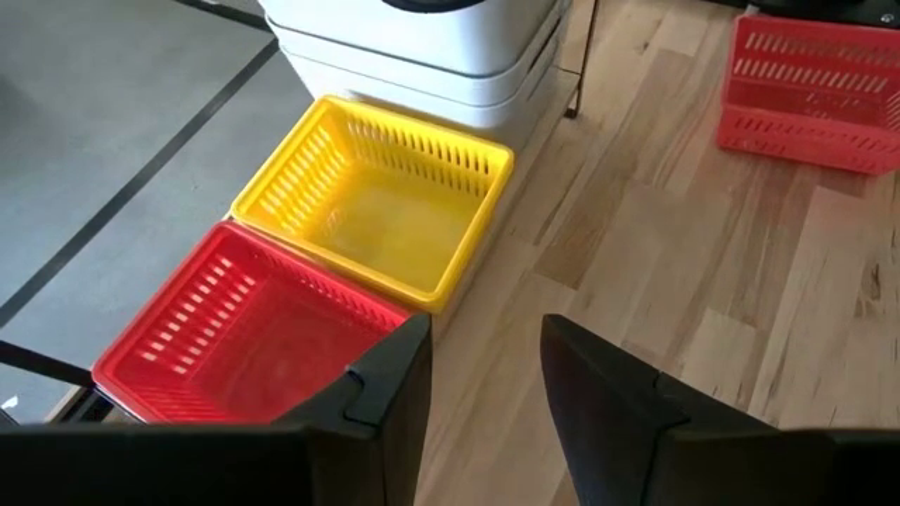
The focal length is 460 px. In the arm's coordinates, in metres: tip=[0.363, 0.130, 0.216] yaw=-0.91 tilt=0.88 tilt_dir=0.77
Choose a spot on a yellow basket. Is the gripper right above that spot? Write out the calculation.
Yellow basket: pixel (373, 190)
Where the gripper would land: (514, 456)
Error right in the picture ≈ -0.109 m
Error up in the picture ≈ 0.215 m
Picture right, in the arm's axes = (cos(yaw), sin(yaw)) = (cos(-0.91), sin(-0.91)) = (0.614, -0.790)
Picture up, in the arm's axes = (-sin(yaw), cos(yaw)) = (0.790, 0.614)
Move = error right * picture right + error up * picture up = -0.109 * (0.614, -0.790) + 0.215 * (0.790, 0.614) = (0.103, 0.218) m
Goal = tip + move = (0.363, 0.130) + (0.103, 0.218) = (0.466, 0.348) m
Distance to move = sqrt(0.103^2 + 0.218^2) = 0.241 m
Lined up (within 0.02 m)? 0.241 >= 0.02, so no
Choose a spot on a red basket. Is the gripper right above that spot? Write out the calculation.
Red basket: pixel (255, 325)
Where the gripper would land: (514, 456)
Error right in the picture ≈ -0.195 m
Error up in the picture ≈ 0.096 m
Picture right, in the arm's axes = (cos(yaw), sin(yaw)) = (cos(-0.91), sin(-0.91)) = (0.614, -0.790)
Picture up, in the arm's axes = (-sin(yaw), cos(yaw)) = (0.790, 0.614)
Move = error right * picture right + error up * picture up = -0.195 * (0.614, -0.790) + 0.096 * (0.790, 0.614) = (-0.044, 0.213) m
Goal = tip + move = (0.363, 0.130) + (-0.044, 0.213) = (0.319, 0.343) m
Distance to move = sqrt((-0.044)^2 + 0.213^2) = 0.217 m
Lined up (within 0.02 m)? 0.217 >= 0.02, so no
